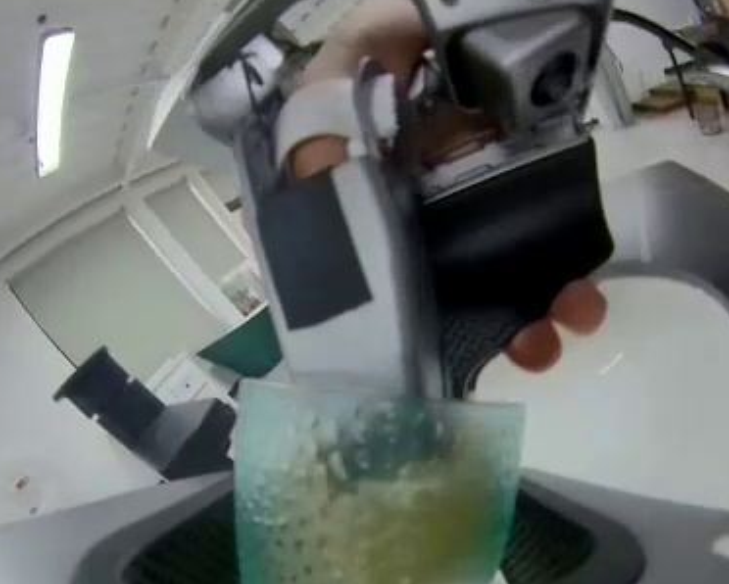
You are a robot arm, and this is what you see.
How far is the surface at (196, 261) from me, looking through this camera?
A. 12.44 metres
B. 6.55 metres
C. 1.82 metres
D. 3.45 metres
D
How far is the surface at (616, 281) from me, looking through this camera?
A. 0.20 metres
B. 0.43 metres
A
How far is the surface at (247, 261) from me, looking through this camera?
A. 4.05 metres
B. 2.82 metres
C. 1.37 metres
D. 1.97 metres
A
